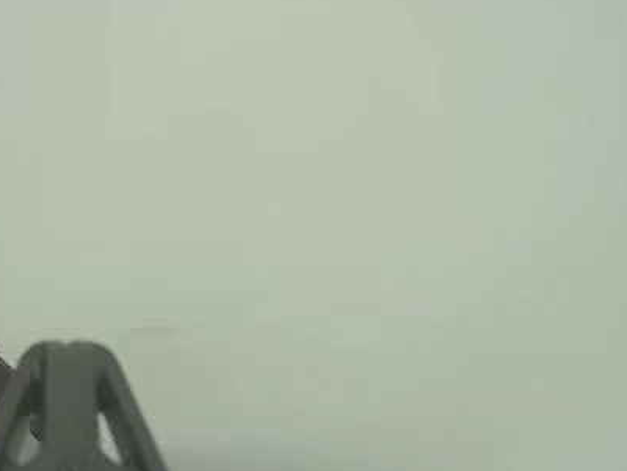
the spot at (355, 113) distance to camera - 58.5 cm
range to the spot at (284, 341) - 70.7 cm
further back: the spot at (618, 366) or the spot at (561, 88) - the spot at (618, 366)
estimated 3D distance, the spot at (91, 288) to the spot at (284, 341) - 17.8 cm
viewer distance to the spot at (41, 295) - 66.1 cm
